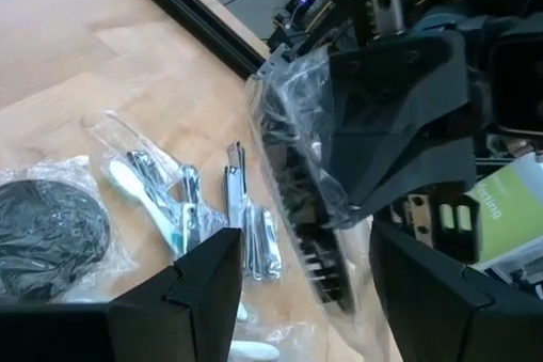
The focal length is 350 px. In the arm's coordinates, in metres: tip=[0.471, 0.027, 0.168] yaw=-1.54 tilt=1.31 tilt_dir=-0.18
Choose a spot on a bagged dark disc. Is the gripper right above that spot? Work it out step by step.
Bagged dark disc: pixel (20, 238)
Spot straight below the gripper: (305, 233)
Gap right in the picture ≈ -0.079 m
Gap up in the picture ≈ 0.055 m
Picture right, in the arm's axes = (cos(yaw), sin(yaw)) = (cos(-1.54), sin(-1.54)) = (0.031, -1.000)
Picture up, in the arm's axes = (-sin(yaw), cos(yaw)) = (1.000, 0.031)
Move = gap right * picture right + gap up * picture up = -0.079 * (0.031, -1.000) + 0.055 * (1.000, 0.031) = (0.053, 0.081) m
Goal = tip + move = (0.471, 0.027) + (0.053, 0.081) = (0.524, 0.108) m
Length of the move = sqrt(0.053^2 + 0.081^2) = 0.097 m
Lined up (within 0.02 m)? 0.097 >= 0.02, so no
